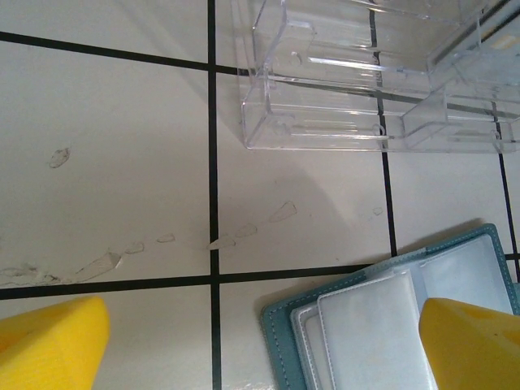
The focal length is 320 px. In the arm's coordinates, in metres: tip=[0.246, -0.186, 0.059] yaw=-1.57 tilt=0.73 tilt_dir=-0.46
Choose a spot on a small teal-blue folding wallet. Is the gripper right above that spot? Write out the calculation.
Small teal-blue folding wallet: at (278, 345)
Spot straight below the gripper: (219, 294)
Gap right in the image: about 0.026 m
Gap up in the image: about -0.023 m
Image right, in the arm's axes = (cos(yaw), sin(yaw)) = (cos(-1.57), sin(-1.57)) = (0.001, -1.000)
Image up, in the arm's axes = (-sin(yaw), cos(yaw)) = (1.000, 0.001)
Move = gap right * image right + gap up * image up = 0.026 * (0.001, -1.000) + (-0.023) * (1.000, 0.001) = (-0.023, -0.026) m
Target = tip + move = (0.246, -0.186) + (-0.023, -0.026) = (0.223, -0.212) m
Length of the move = sqrt((-0.023)^2 + (-0.026)^2) = 0.035 m
Lined up (within 0.02 m)? 0.035 >= 0.02, so no
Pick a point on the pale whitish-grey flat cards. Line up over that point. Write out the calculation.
Pale whitish-grey flat cards: at (366, 333)
Spot straight below the gripper: (219, 294)
Gap right in the image: about 0.068 m
Gap up in the image: about -0.020 m
Image right, in the arm's axes = (cos(yaw), sin(yaw)) = (cos(-1.57), sin(-1.57)) = (0.001, -1.000)
Image up, in the arm's axes = (-sin(yaw), cos(yaw)) = (1.000, 0.001)
Move = gap right * image right + gap up * image up = 0.068 * (0.001, -1.000) + (-0.020) * (1.000, 0.001) = (-0.020, -0.068) m
Target = tip + move = (0.246, -0.186) + (-0.020, -0.068) = (0.226, -0.254) m
Length of the move = sqrt((-0.020)^2 + (-0.068)^2) = 0.071 m
Already lined up (within 0.02 m)? 0.071 >= 0.02, so no
